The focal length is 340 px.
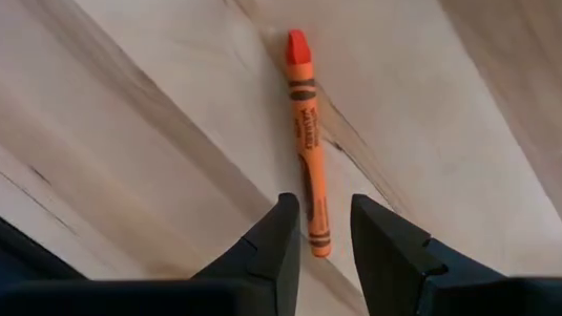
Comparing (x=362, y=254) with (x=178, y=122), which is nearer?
(x=362, y=254)

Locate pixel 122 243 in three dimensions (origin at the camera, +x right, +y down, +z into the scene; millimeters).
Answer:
(-69, 37, 151)

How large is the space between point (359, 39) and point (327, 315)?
12.9 cm

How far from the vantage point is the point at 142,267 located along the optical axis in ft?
0.516

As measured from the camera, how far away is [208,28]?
10.8 cm

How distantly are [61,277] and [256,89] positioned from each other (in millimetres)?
131

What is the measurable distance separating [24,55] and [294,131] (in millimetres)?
94

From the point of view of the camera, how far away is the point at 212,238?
14.7 cm

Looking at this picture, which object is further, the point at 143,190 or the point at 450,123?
the point at 143,190

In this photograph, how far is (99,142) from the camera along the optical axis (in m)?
0.129

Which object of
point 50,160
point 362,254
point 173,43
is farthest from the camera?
point 50,160

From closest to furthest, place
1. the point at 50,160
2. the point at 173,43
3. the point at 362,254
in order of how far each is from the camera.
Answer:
1. the point at 362,254
2. the point at 173,43
3. the point at 50,160

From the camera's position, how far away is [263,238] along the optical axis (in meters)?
0.073

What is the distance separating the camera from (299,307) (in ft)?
0.538

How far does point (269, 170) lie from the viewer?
13.0cm

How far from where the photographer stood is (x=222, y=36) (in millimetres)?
109

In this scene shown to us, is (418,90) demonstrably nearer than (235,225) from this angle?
Yes

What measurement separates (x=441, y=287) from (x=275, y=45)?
0.084 metres

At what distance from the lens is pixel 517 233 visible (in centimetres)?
13.7

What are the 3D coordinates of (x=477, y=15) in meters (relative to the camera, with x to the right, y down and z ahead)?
(0.061, -0.044, 0.101)

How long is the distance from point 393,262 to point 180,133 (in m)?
0.087

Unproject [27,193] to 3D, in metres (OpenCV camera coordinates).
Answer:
(-0.103, 0.014, 0.142)

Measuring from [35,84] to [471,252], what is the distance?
7.15 inches
